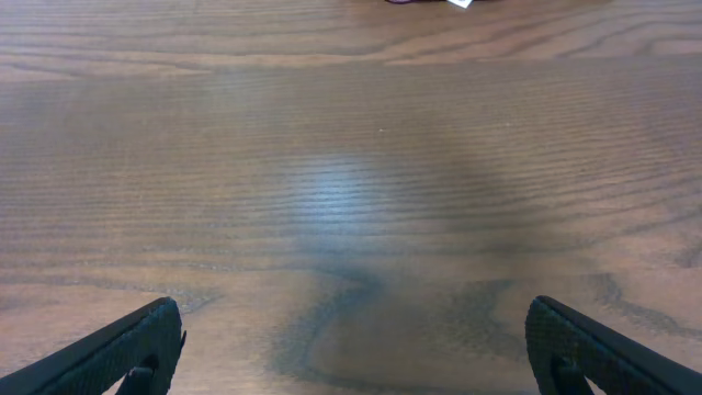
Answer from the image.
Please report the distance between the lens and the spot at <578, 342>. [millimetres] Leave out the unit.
72
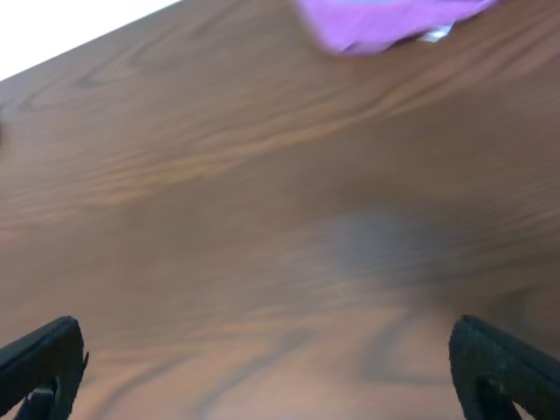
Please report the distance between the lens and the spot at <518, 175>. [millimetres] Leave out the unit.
304
